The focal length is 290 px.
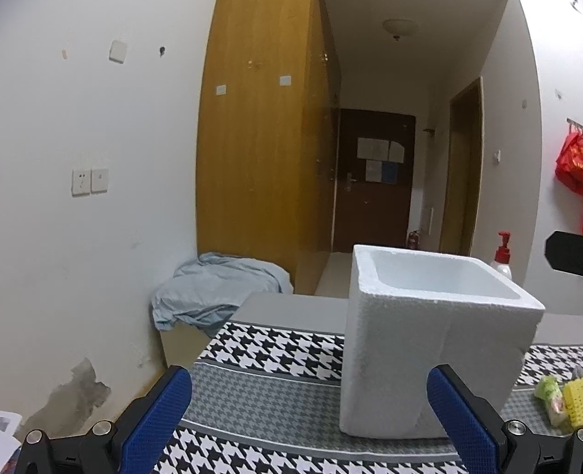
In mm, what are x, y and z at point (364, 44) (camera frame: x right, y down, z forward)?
(733, -2148, 2531)

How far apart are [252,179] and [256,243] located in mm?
344

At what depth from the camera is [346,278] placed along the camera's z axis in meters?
2.97

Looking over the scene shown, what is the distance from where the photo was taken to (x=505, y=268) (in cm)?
36.8

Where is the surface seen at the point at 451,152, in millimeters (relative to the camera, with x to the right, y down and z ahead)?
(1574, -918, 2461)

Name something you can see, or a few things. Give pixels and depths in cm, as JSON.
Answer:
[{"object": "white foam box", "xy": [436, 332], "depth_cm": 19.2}]

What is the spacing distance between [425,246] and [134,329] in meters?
3.24

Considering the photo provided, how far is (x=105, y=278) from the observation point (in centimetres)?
91.6

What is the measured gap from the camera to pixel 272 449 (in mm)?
218

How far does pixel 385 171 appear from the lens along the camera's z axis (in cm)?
370.4

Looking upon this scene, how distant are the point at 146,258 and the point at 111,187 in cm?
37.7

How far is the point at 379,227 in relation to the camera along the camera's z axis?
385.3cm

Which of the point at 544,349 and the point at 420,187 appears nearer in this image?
the point at 544,349

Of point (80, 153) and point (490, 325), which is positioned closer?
point (490, 325)

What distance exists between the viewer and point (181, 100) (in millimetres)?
1292

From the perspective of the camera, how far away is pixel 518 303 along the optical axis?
0.18m

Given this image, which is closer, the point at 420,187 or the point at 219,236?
the point at 219,236

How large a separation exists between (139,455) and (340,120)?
13.458 ft
